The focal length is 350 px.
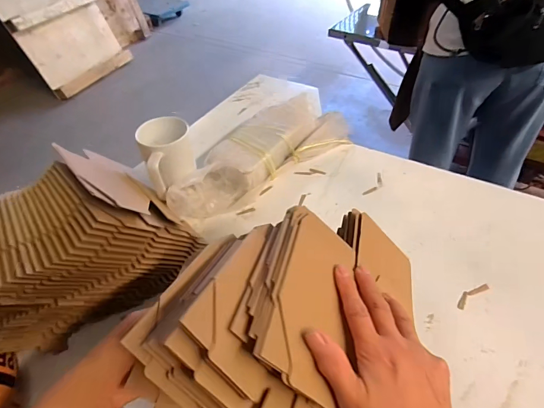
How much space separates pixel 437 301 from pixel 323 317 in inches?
10.50

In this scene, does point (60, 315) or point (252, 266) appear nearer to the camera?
point (252, 266)

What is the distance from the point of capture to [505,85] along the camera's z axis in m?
0.885

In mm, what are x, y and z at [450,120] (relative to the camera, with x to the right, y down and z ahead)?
(524, -245, 1007)

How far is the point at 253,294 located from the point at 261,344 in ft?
0.153

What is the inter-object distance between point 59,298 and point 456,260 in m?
0.552

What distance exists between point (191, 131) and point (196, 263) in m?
0.562

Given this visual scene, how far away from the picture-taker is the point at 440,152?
1088 millimetres

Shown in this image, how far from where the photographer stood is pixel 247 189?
62.9cm

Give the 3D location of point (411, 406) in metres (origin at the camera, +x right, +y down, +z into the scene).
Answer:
(0.105, 0.152, 0.260)

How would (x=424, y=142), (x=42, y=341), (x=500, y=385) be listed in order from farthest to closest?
1. (x=424, y=142)
2. (x=42, y=341)
3. (x=500, y=385)

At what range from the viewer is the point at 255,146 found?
65.3 centimetres

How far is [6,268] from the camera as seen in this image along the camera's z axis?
14.54 inches

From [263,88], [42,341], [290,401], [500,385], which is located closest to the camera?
[290,401]

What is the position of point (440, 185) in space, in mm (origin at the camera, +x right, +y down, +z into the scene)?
(313, -35, 638)

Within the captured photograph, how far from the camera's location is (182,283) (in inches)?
13.03

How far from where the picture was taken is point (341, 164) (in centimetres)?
69.8

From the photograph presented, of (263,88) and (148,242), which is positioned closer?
(148,242)

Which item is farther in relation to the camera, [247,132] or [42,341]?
[247,132]

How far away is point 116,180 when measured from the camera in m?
0.512

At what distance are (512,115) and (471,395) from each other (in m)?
0.853

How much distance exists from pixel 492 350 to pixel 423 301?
0.097m

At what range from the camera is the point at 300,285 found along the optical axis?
0.305 metres
